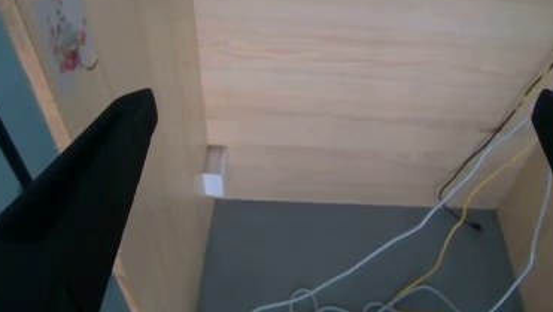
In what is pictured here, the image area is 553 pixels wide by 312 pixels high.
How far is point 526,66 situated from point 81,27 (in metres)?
0.84

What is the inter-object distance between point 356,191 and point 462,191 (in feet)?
0.89

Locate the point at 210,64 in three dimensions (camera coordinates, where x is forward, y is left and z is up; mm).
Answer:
(971, 126, 178)

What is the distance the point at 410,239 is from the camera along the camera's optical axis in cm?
124.0

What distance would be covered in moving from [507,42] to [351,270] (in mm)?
631

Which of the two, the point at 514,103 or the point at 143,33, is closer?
the point at 143,33

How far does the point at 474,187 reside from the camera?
122.2cm

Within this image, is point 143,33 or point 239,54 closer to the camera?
point 143,33

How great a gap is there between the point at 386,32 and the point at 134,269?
591mm

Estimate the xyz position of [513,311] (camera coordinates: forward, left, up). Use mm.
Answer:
(1137, -557, -364)

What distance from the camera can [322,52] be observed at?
93.8 centimetres

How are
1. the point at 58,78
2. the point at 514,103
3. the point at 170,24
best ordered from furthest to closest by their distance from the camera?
the point at 514,103 → the point at 170,24 → the point at 58,78

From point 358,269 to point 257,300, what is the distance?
251 millimetres

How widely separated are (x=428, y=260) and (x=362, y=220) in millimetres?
188

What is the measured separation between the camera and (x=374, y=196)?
4.185 ft

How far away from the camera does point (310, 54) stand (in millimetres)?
943

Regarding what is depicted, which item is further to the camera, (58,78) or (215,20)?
(215,20)

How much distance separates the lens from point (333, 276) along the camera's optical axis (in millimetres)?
1190

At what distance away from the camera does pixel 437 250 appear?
1223mm

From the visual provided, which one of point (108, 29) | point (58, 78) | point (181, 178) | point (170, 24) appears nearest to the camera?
point (58, 78)

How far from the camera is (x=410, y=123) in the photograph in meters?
1.07

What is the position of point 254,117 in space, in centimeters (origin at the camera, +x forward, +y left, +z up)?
(107.8, 4.5, 8.3)

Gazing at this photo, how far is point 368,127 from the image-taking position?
3.572 feet
